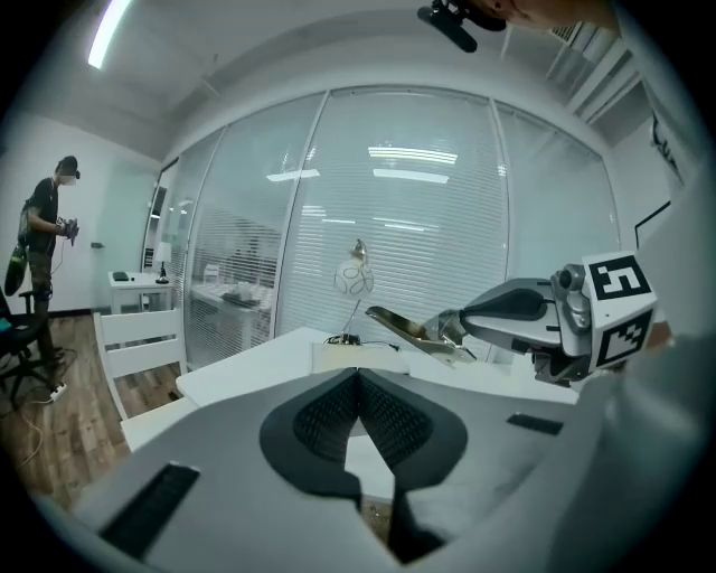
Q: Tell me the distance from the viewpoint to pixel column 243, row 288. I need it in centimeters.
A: 92.1 cm
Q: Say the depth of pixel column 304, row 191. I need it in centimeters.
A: 81.3 cm
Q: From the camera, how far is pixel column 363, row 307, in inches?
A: 29.6 in
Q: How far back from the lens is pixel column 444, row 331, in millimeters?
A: 159 mm
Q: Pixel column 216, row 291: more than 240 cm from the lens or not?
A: No
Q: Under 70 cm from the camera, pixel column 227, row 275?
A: No
